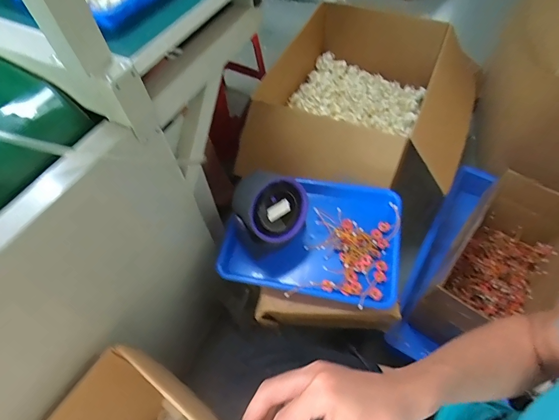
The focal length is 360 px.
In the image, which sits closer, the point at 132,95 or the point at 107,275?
the point at 132,95

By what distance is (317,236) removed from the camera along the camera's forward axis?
0.716 metres

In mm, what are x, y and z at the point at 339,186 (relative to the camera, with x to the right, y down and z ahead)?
(127, -50, 756)

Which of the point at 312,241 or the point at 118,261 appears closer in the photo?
the point at 118,261

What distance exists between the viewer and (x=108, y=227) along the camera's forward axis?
1.790ft

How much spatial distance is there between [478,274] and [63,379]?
92.3cm

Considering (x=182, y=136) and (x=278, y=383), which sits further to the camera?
(x=182, y=136)

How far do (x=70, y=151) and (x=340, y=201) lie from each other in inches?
20.46

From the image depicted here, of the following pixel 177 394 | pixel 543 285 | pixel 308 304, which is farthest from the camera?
pixel 543 285

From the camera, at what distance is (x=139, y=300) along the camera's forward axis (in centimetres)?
58.1

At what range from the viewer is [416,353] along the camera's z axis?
0.826m

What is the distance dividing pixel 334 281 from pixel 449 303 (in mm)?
251

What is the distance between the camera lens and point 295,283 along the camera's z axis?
667mm

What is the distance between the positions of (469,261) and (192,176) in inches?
29.76

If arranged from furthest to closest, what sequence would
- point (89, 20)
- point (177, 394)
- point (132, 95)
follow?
1. point (177, 394)
2. point (132, 95)
3. point (89, 20)

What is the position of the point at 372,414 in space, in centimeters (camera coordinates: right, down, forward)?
(7.1, 15.6, 27.2)

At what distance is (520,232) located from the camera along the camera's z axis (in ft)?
3.155

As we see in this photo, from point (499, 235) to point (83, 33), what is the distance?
1.041 meters

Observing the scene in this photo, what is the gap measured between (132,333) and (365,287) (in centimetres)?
40.9

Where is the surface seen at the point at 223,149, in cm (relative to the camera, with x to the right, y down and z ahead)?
(-18.2, -19.7, 116.5)

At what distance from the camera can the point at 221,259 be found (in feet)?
2.192

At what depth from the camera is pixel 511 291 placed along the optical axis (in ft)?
2.896

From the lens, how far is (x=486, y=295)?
2.890 ft
